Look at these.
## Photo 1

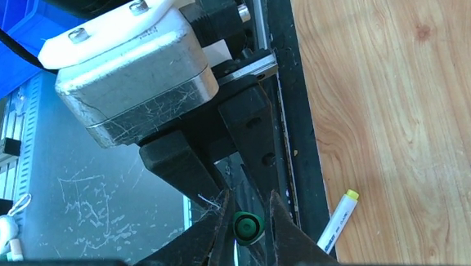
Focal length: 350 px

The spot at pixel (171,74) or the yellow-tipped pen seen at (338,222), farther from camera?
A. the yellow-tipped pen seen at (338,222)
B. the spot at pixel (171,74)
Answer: A
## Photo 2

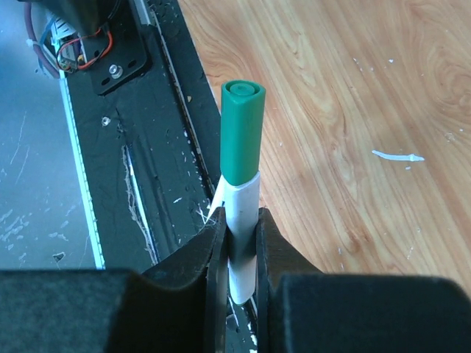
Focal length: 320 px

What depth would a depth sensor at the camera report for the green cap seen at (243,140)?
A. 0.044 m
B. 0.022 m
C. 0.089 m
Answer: C
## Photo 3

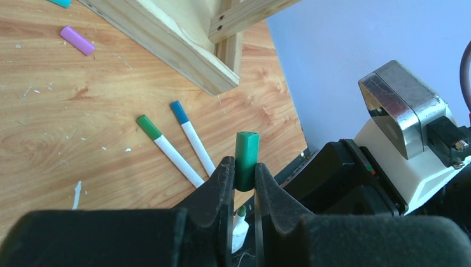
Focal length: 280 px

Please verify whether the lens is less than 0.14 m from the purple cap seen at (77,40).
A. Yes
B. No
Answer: B
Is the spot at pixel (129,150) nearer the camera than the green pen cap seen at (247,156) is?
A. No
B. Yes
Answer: A
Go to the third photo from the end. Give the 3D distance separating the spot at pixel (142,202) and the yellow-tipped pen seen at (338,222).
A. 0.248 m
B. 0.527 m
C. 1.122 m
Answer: A
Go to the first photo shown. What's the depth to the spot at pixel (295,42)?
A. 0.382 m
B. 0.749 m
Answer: A
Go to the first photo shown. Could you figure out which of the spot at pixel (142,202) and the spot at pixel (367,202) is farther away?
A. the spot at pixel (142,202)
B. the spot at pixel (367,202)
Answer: A
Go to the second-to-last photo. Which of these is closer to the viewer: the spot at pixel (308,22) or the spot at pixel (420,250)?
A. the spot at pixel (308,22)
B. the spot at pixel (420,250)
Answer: B
